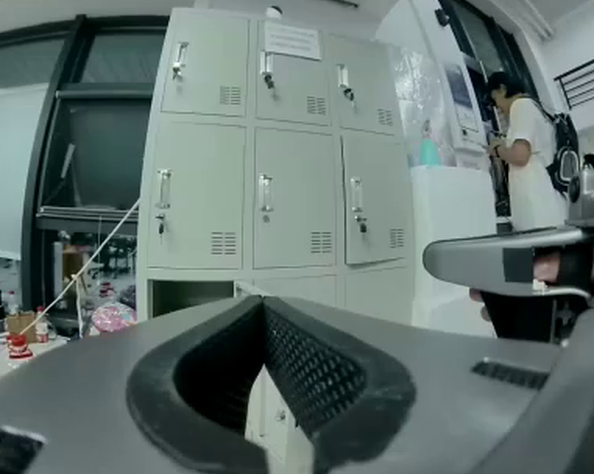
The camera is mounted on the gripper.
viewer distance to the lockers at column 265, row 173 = 65 centimeters
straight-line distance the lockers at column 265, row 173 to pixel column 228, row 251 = 24 centimeters
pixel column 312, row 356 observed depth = 8 centimeters
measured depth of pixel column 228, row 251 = 63 centimeters
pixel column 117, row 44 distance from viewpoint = 105 centimeters
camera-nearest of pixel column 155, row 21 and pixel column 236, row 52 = pixel column 236, row 52
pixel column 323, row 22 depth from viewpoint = 122 centimeters
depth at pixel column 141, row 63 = 114 centimeters
